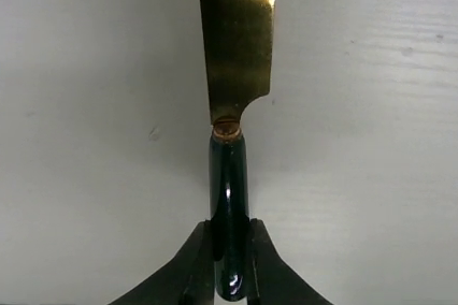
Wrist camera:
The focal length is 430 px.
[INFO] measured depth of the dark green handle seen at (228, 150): 11.8 cm
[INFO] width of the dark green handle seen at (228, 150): 1.1 cm
